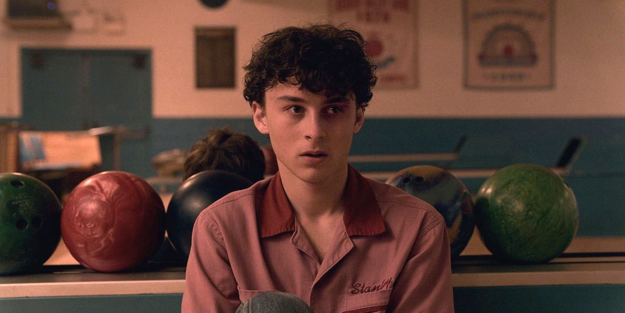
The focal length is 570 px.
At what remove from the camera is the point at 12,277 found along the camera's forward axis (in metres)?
1.77

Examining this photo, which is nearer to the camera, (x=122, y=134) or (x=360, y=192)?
(x=360, y=192)

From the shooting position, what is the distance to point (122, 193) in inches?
69.2

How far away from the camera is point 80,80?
7.70 metres

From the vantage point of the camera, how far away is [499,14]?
776 centimetres

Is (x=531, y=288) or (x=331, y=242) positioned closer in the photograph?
(x=331, y=242)

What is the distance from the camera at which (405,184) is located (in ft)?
6.15

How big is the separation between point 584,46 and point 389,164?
10.9 feet

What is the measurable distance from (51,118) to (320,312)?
7.40m

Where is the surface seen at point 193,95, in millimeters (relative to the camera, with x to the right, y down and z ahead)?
(-1603, -818, 7680)

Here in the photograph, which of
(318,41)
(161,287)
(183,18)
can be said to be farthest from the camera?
(183,18)

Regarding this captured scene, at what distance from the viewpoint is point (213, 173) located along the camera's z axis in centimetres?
187

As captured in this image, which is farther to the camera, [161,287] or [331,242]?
[161,287]

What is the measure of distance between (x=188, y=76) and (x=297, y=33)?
6.57 meters

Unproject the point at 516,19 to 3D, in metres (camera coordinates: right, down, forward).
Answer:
(2.77, -1.86, 7.76)

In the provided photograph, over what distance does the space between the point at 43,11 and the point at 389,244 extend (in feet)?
24.5

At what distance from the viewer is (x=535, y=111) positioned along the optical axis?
309 inches

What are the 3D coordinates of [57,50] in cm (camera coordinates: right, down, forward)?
(-339, -141, 762)

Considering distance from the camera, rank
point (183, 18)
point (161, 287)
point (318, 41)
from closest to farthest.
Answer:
1. point (318, 41)
2. point (161, 287)
3. point (183, 18)

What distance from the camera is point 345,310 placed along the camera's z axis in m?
1.31

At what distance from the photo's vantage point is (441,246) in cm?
132

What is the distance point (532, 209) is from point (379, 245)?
0.66 m

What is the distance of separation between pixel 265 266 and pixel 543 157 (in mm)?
7327
